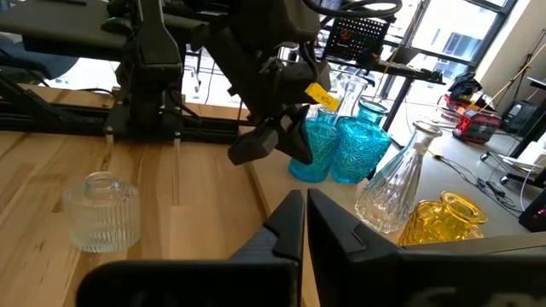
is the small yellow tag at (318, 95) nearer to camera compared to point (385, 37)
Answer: yes
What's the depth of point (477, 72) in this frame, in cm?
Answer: 461.1cm
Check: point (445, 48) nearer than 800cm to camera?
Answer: yes
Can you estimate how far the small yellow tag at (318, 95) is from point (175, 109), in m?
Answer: 0.339m
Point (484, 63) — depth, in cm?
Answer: 452.4cm
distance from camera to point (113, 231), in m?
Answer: 0.290m
